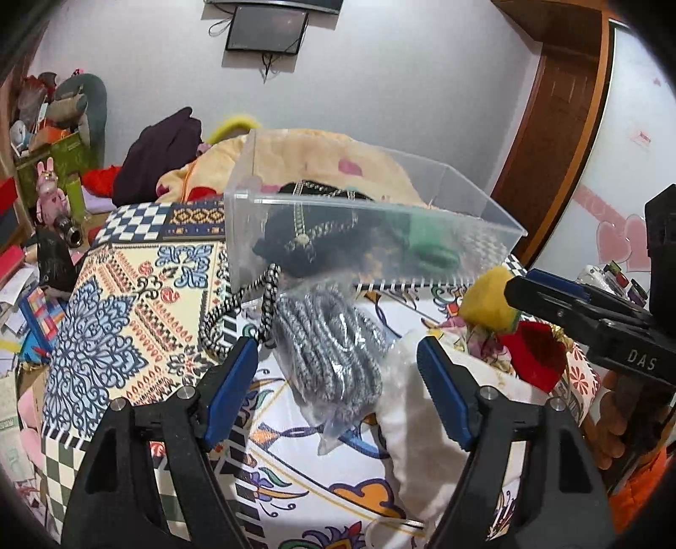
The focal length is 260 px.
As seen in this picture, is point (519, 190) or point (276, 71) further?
point (519, 190)

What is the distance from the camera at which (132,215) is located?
21.2 cm

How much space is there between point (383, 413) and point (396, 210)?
0.387 feet

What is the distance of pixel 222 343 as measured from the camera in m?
0.145

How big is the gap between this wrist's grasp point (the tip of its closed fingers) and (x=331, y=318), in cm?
1.6

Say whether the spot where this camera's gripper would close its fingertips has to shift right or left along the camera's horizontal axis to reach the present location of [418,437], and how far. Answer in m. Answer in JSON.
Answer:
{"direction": "right", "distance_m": 0.038}

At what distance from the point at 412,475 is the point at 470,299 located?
119 mm

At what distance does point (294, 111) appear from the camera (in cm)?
131.5

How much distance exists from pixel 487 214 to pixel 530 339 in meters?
0.143

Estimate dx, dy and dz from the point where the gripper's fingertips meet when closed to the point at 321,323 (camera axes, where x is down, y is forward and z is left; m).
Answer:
(-0.007, 0.008, 0.009)

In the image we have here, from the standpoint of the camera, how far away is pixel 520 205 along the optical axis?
1.767 metres

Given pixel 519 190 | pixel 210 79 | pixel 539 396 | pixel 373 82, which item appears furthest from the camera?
pixel 519 190

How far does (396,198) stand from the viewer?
0.331 metres

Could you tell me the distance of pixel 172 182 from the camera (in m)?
0.527

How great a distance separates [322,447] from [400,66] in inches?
72.68

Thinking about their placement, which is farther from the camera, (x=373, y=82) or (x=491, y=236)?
(x=373, y=82)

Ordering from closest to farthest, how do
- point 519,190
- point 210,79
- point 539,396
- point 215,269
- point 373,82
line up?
point 539,396 < point 215,269 < point 210,79 < point 373,82 < point 519,190

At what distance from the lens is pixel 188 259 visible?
0.620ft

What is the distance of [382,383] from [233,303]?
0.111 metres

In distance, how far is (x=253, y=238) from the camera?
150 mm

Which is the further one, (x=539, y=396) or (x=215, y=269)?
(x=215, y=269)

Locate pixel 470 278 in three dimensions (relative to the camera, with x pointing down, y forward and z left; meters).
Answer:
(0.006, 0.235, -0.132)

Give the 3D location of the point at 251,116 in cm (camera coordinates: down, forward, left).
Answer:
(-91.2, 126.1, 51.0)

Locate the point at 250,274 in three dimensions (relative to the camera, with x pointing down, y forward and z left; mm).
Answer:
(1, 172, 60)

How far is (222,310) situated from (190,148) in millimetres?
763

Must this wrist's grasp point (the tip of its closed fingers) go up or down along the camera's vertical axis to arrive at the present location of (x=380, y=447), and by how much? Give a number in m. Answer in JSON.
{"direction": "down", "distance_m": 0.060}

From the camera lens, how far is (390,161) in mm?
295
